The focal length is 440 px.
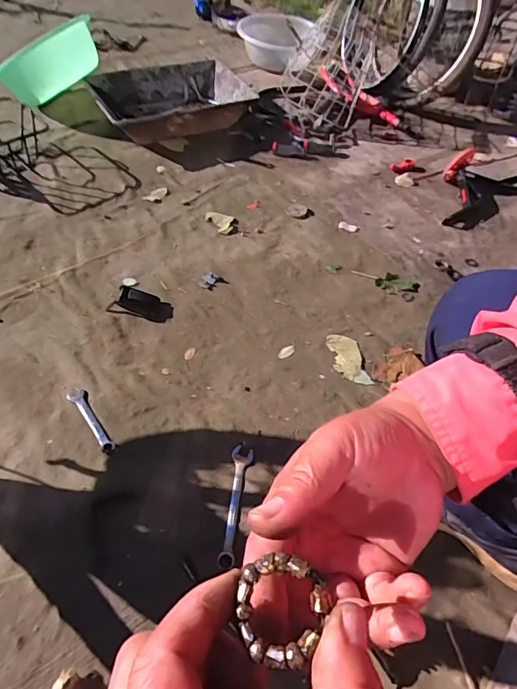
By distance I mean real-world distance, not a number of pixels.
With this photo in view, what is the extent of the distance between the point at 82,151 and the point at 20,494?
1001mm

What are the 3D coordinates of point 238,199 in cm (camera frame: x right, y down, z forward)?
(-5.5, -40.1, 122.6)

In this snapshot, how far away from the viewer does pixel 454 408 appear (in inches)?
10.09

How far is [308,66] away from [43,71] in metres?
0.87

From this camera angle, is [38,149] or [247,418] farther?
[38,149]

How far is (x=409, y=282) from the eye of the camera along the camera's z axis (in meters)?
1.03

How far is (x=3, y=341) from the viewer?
0.86 metres

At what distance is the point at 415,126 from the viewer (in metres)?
1.51

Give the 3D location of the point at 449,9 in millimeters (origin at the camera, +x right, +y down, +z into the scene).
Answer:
(536, -937, 1237)

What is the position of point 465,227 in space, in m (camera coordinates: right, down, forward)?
(0.545, -0.310, 1.165)

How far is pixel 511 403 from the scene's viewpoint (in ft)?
0.83

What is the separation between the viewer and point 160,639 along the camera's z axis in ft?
0.50

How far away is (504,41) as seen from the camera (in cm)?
150.5

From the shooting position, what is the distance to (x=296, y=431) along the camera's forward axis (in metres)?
0.79

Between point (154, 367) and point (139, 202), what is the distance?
1.768 feet

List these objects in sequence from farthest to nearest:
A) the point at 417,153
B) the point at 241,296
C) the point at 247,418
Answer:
the point at 417,153 → the point at 241,296 → the point at 247,418

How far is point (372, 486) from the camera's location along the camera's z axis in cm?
22.1

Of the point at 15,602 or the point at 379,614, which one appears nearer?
the point at 379,614

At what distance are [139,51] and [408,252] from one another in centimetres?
143.2

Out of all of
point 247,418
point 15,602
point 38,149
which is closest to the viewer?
point 15,602

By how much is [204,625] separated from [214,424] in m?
0.63

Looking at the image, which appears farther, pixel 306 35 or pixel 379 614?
pixel 306 35

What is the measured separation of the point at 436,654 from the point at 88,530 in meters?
0.52
